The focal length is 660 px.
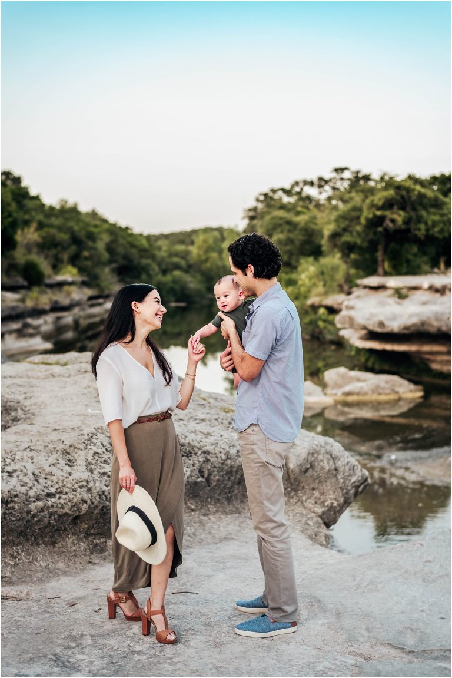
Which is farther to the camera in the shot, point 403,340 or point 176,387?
point 403,340

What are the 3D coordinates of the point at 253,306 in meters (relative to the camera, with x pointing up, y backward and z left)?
(0.17, -3.48, -0.14)

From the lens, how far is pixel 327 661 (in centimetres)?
315

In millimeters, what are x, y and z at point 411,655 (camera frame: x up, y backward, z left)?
(-1580, -3303, -924)

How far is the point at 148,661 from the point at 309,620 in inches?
36.9

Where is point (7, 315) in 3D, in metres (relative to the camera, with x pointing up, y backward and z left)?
(0.96, -27.00, 8.90)

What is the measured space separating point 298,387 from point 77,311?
36868 mm

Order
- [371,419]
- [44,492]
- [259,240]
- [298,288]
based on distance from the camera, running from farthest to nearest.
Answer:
[298,288] → [371,419] → [44,492] → [259,240]

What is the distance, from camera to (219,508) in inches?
213

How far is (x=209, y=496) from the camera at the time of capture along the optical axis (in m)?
5.39

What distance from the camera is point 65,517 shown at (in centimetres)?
450

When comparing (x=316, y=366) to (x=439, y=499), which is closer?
(x=439, y=499)

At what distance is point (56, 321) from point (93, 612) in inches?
1228

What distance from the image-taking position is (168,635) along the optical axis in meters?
3.28

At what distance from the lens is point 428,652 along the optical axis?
3.34m

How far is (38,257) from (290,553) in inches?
1565

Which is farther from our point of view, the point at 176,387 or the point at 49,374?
the point at 49,374

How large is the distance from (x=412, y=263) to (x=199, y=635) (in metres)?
33.6

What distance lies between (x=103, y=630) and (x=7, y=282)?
29139 mm

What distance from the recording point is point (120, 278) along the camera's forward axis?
210 ft

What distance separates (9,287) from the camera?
30.9 m

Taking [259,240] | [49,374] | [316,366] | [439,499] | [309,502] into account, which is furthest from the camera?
[316,366]

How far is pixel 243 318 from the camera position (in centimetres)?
355
